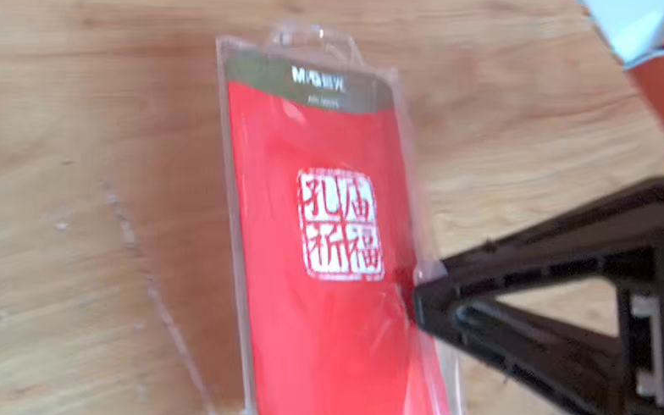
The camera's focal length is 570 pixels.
(1) From this vantage point, how far off is point 309,158?
Solution: 222 millimeters or so.
(2) Who's farther from the camera here, point 585,269 or point 479,124?
Solution: Point 479,124 is further.
(3) What is the depth value of point 18,59?
Solution: 251 millimeters, roughly.
(4) Is point 150,130 more remote from the camera than point 467,328? True or false?
Solution: True
(5) Point 479,124 from point 464,219, distance?
Solution: Somewhere around 90 millimeters.
